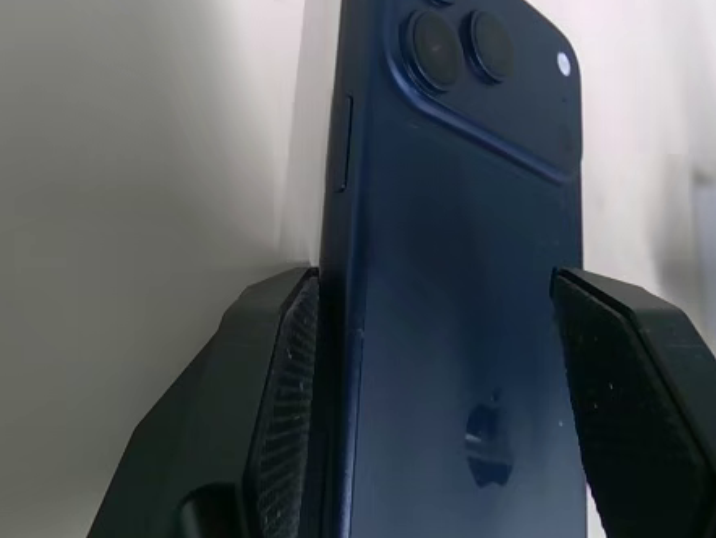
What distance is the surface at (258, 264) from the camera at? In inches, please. 4.0 inches
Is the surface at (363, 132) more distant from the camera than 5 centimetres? yes
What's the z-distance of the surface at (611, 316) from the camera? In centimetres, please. 8.0 centimetres
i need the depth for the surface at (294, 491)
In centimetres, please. 8.2 centimetres
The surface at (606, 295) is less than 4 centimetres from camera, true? no
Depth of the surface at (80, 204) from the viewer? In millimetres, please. 85 millimetres
